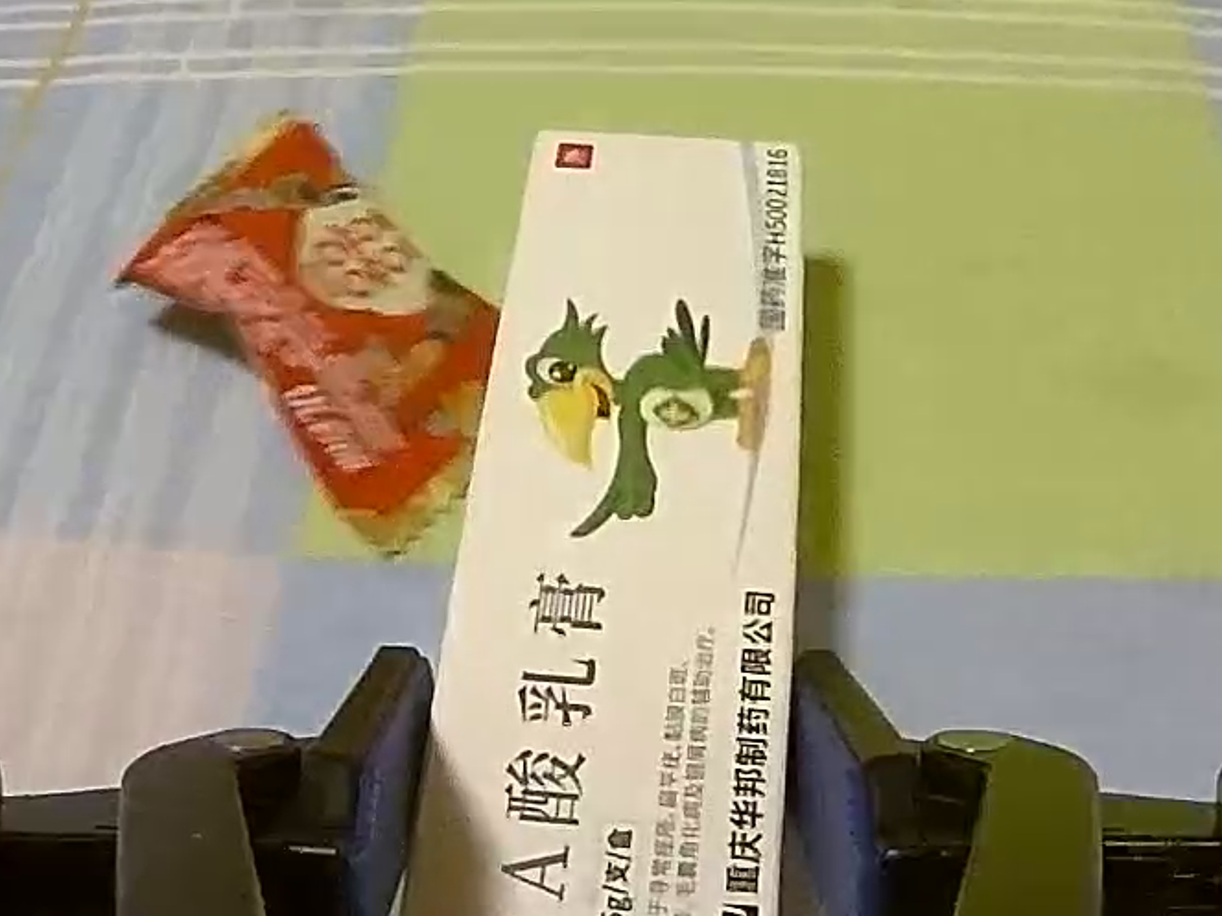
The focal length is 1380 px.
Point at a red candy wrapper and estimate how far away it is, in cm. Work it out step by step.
Position in the image: (367, 345)
Opposite edges: (272, 392), (422, 252)
Size in pixels = √((422 − 272)² + (392 − 252)²) = 205 px
Physical size ≈ 3.1 cm
Depth = focal length × physical size / size in pixels = 1380 × 3.1 / 205 = 20.9 cm
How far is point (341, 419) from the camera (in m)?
0.191
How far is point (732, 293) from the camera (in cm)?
15.3
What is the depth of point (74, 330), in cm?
21.5
